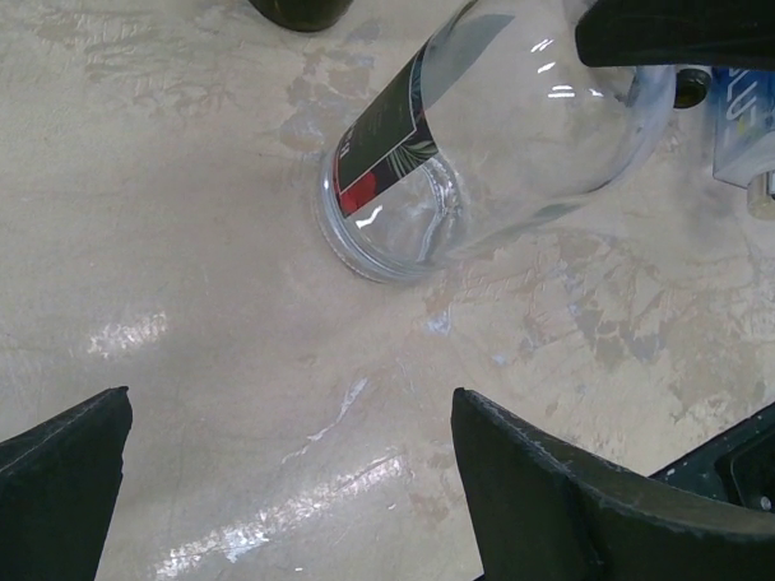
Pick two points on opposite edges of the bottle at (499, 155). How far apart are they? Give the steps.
True size ~ 8.5 cm
Endpoints: (408, 64), (559, 215)
Size in the image = sqrt((559 - 408)**2 + (215 - 64)**2) = 214 px
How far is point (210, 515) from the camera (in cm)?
25.4
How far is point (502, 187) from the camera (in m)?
0.203
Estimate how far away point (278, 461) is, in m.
0.271
